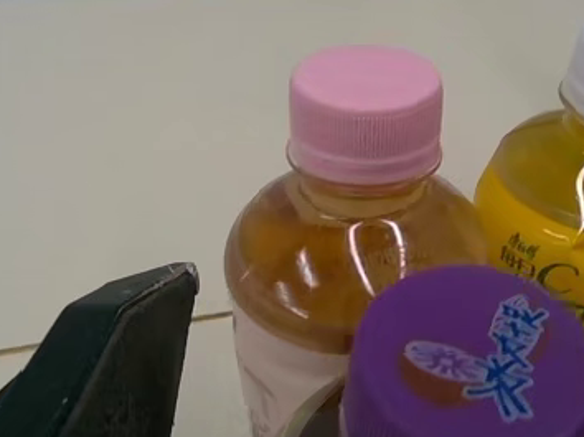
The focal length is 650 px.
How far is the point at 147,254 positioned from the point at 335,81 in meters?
0.21

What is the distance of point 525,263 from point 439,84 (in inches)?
2.03

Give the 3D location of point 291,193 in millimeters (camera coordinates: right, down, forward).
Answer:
(0, -5, 139)

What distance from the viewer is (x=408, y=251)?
0.13 metres

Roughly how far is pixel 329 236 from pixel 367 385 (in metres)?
0.07

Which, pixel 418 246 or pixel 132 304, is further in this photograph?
pixel 418 246

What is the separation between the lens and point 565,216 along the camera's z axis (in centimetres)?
13.9

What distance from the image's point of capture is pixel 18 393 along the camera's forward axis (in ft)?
0.22

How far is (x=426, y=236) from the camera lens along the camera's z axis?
0.433 ft

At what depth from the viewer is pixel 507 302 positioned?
0.238ft

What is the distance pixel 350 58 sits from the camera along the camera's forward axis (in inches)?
4.90

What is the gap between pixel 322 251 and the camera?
0.13 meters

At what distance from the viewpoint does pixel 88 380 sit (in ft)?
0.22

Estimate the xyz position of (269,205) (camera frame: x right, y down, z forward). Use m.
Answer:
(-0.004, -0.003, 0.142)

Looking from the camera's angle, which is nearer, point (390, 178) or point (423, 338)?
point (423, 338)

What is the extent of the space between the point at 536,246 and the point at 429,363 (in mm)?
86

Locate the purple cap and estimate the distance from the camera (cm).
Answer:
(470,394), 6.4 cm
